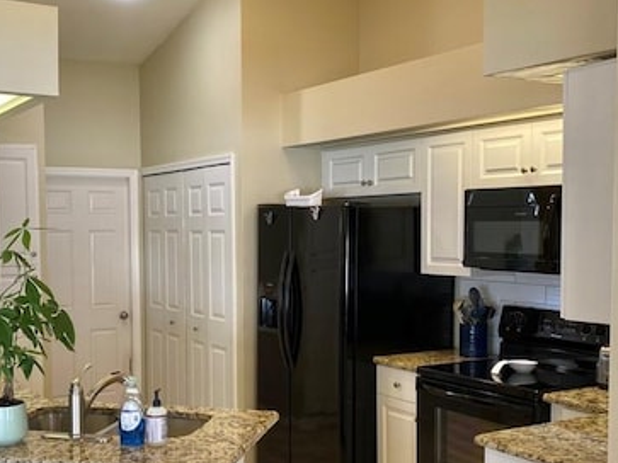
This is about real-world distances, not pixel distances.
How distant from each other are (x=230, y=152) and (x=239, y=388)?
1386 mm

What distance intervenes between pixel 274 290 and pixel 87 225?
76.9 inches

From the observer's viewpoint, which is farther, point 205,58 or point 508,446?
point 205,58

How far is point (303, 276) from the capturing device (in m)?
4.42

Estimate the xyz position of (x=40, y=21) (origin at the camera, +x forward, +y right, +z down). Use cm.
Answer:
(276, -91, -71)

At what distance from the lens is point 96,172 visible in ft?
19.2

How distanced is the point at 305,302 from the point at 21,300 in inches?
84.0

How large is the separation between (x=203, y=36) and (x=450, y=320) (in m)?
2.29

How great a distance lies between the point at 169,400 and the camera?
5633 mm

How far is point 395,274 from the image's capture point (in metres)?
4.32

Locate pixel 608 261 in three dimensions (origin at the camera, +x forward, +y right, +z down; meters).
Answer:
(2.34, 0.81, 0.09)

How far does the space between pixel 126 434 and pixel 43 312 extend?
47 cm

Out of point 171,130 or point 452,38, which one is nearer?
point 452,38

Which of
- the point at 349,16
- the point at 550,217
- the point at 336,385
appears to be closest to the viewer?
the point at 550,217

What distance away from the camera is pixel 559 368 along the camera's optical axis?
3.78 metres

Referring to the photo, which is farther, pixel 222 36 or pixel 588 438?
pixel 222 36

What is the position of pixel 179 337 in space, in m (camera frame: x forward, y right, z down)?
(5.48, -0.88, 0.72)

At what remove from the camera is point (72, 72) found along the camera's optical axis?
5805 millimetres

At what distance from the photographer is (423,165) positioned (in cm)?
418

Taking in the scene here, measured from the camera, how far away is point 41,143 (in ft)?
15.0

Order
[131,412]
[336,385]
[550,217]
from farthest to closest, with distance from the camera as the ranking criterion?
[336,385], [550,217], [131,412]

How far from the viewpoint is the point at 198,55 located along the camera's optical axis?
5.18m

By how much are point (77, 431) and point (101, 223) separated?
3525 mm
